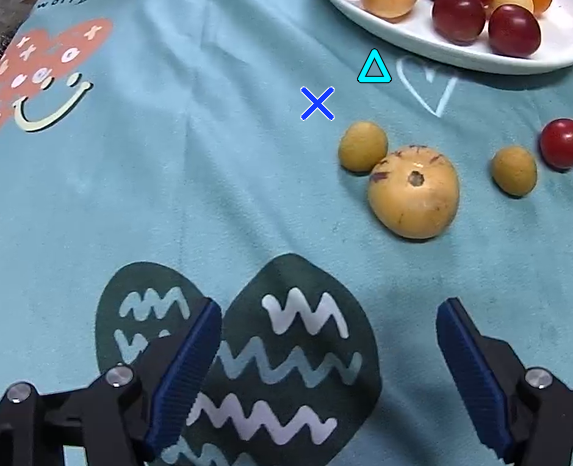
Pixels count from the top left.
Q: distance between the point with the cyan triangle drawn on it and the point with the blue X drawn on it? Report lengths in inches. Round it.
roughly 2 inches
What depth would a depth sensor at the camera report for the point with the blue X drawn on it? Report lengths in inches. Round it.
roughly 8 inches
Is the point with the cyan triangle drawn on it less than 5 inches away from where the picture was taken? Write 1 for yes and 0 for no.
0
